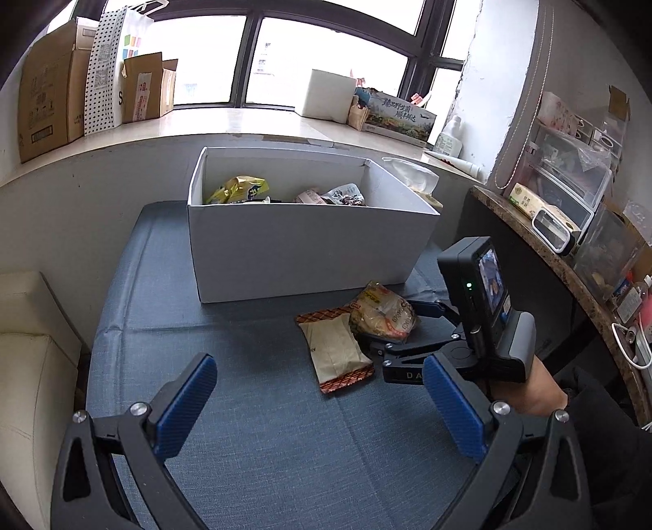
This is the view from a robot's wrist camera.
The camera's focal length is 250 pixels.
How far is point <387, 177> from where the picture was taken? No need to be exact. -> 38 centimeters
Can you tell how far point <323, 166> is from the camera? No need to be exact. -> 40 centimeters
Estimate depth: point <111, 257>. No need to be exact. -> 42 centimeters
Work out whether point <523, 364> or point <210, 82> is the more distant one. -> Point <210, 82>
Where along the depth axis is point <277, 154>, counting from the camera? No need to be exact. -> 36 centimeters
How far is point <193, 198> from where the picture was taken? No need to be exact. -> 21 centimeters
